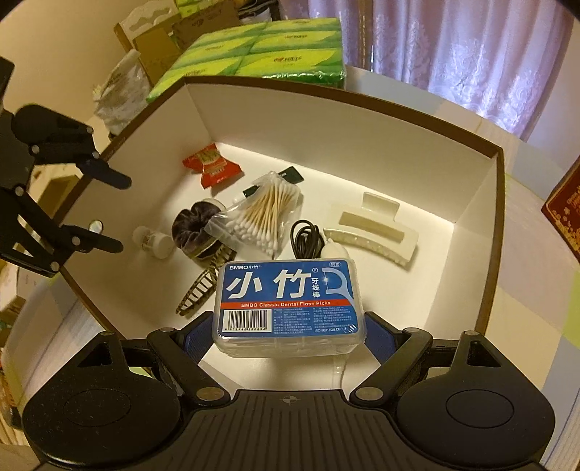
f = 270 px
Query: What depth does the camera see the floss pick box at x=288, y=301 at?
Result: about 13.0 cm
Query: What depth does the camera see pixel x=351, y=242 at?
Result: about 24.6 cm
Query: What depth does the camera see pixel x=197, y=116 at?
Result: about 30.8 cm
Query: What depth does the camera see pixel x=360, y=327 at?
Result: about 12.2 cm
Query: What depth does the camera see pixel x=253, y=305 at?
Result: about 13.0 cm
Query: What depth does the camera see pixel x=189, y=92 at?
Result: about 27.5 cm
